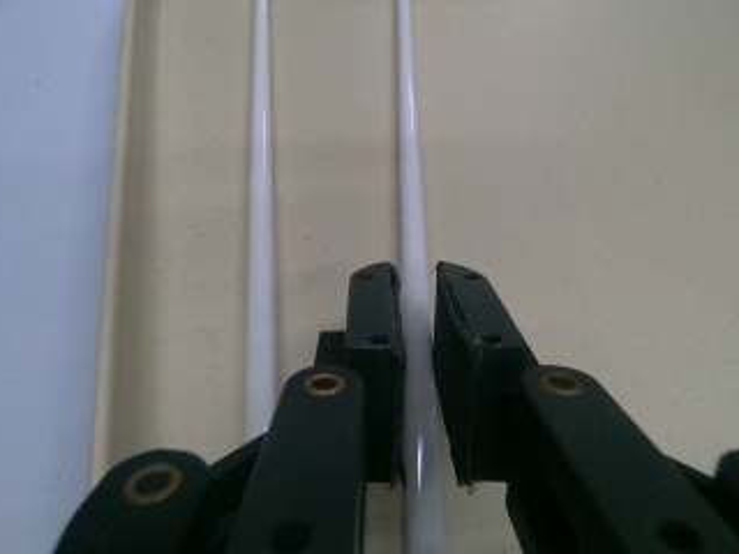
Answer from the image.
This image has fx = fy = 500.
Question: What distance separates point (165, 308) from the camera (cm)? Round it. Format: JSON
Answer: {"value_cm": 10}

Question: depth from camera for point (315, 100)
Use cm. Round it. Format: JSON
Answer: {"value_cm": 15}

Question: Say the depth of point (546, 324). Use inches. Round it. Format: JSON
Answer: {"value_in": 5}

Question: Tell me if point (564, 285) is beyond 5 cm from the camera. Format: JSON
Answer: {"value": true}

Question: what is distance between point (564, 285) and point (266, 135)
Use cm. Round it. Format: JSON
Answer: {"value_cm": 9}

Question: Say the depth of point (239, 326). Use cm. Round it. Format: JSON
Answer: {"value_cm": 10}

